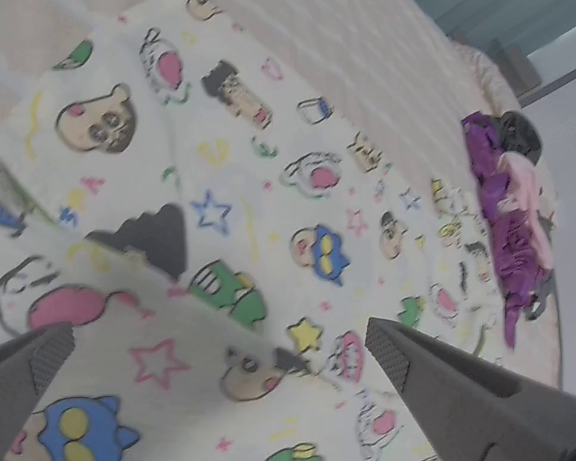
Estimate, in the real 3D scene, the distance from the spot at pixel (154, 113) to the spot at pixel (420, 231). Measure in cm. 28.8
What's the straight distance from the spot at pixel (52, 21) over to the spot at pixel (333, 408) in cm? 30.4
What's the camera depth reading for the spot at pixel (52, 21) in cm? 12.9
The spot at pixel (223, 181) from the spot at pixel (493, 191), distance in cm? 55.1
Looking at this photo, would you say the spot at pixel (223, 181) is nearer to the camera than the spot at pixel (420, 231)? yes
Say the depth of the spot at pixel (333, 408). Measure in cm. 18.6
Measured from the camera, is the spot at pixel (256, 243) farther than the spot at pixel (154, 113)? yes
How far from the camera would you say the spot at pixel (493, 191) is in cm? 53.8
